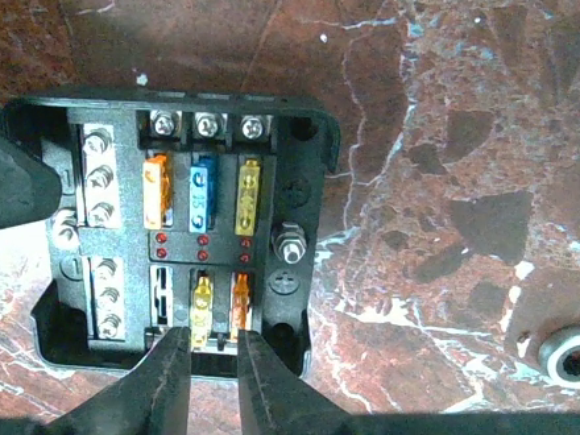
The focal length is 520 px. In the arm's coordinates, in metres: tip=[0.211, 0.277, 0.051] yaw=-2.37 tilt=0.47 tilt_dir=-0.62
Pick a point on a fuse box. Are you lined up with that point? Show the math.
Fuse box: at (174, 239)
Spot straight below the gripper: (197, 338)
Error right in the image ≈ -0.008 m
Error up in the image ≈ 0.025 m
Image right, in the arm's axes = (cos(yaw), sin(yaw)) = (cos(-2.37), sin(-2.37)) = (-0.717, -0.697)
Image up, in the arm's axes = (-sin(yaw), cos(yaw)) = (0.697, -0.717)
Move = error right × image right + error up × image up = -0.008 × (-0.717, -0.697) + 0.025 × (0.697, -0.717) = (0.023, -0.012) m
Goal = tip + move = (0.211, 0.277) + (0.023, -0.012) = (0.234, 0.265) m
Distance to move = √(0.023² + (-0.012)²) = 0.026 m
Lined up (within 0.02 m)? 0.026 ≥ 0.02, so no
